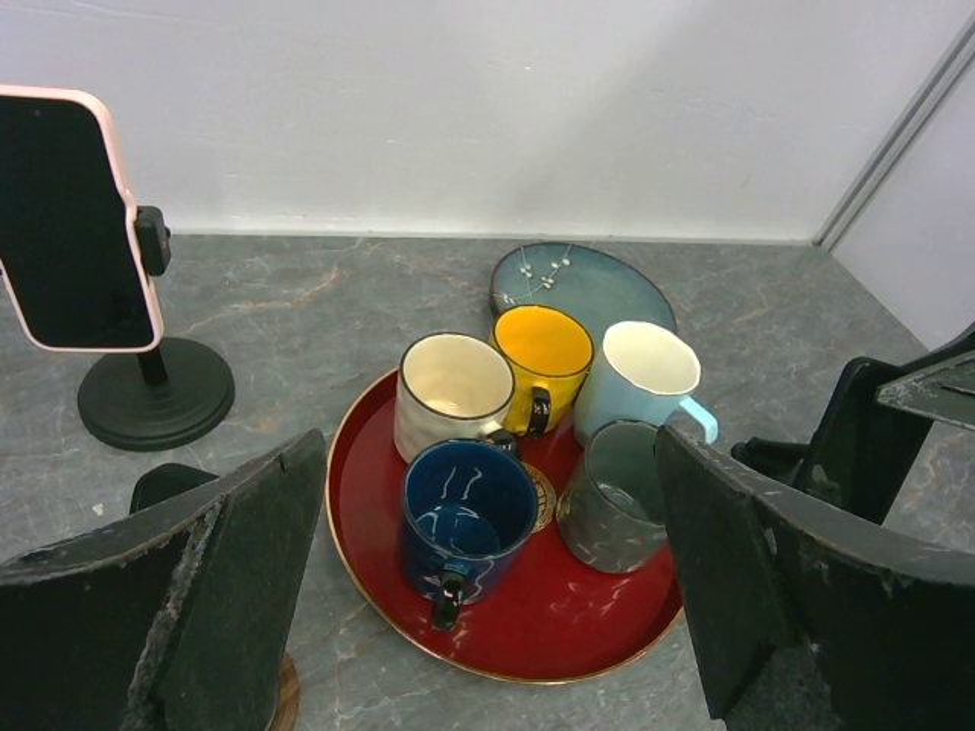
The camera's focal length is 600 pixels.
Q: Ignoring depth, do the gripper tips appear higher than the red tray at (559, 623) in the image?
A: yes
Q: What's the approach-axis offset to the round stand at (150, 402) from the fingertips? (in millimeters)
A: about 192 mm
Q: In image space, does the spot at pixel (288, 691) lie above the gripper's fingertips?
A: no
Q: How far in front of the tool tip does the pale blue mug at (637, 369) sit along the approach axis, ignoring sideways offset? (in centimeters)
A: about 23.3 cm
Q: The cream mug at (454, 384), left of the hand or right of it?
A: left
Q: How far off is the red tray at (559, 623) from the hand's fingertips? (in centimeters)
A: about 32.2 cm
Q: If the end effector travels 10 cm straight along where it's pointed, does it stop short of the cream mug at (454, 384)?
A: yes
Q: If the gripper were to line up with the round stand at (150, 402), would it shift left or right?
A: left
